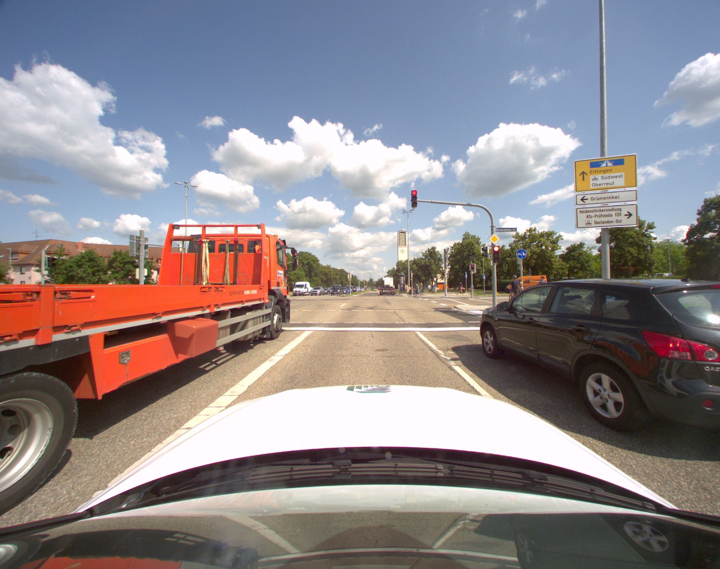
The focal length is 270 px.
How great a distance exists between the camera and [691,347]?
7.48ft

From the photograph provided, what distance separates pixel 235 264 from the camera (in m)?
6.68

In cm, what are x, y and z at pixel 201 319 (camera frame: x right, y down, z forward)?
(-257, 58, 424)

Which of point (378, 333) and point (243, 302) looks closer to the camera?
point (243, 302)

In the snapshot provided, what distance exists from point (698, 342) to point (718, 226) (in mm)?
53272

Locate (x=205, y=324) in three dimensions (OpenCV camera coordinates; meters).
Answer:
(-2.45, 0.63, 4.13)

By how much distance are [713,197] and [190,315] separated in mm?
56282

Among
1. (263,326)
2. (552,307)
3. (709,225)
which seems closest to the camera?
(552,307)

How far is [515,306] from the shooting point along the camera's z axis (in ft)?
15.7

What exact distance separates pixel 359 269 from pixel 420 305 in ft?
149

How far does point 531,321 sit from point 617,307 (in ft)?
4.08

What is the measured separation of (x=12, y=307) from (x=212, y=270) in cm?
320

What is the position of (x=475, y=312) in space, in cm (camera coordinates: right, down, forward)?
(544, 144, 1323)

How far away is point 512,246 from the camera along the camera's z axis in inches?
2111

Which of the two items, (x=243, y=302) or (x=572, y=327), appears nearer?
(x=572, y=327)

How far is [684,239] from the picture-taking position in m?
36.3

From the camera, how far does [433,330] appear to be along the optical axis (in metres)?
8.70

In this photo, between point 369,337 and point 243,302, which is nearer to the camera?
point 243,302

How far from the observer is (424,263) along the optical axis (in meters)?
58.4

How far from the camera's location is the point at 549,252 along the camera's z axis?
124 ft

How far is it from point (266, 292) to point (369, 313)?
7745 mm

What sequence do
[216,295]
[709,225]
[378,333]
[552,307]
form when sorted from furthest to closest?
[709,225], [378,333], [216,295], [552,307]

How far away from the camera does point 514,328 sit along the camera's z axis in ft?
14.7
